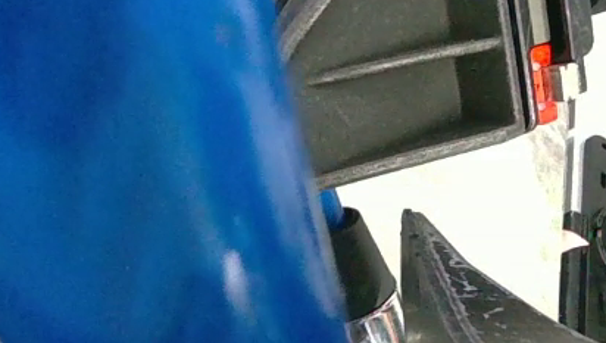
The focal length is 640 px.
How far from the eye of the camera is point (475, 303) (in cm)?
8.6

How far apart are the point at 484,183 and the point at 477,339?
0.451 metres

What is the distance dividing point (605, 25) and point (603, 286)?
0.282 metres

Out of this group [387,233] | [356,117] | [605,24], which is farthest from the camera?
[605,24]

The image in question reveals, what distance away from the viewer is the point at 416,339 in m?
0.093

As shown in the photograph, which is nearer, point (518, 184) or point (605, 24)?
point (518, 184)

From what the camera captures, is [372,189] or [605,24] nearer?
[372,189]

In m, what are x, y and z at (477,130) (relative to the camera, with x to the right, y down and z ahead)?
(0.042, -0.010, 0.151)

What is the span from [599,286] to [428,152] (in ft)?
1.385

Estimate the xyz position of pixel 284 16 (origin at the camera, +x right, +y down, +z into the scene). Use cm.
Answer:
(-0.4, -3.4, 13.9)

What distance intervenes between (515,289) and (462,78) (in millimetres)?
369

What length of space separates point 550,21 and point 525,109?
0.080 feet

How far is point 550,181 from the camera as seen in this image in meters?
0.533

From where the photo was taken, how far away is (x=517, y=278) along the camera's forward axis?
0.487 meters

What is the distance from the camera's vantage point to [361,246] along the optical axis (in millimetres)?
153

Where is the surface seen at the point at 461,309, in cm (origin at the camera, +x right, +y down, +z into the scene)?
(2.1, 1.8, 8.4)

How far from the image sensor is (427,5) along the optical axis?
0.496 feet

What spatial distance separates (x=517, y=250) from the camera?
1.627ft

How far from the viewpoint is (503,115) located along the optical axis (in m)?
0.151

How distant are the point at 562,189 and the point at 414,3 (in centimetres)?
43.7

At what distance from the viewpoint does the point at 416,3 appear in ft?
0.492

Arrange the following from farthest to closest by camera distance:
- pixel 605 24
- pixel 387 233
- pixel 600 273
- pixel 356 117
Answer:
pixel 605 24 > pixel 600 273 > pixel 387 233 > pixel 356 117
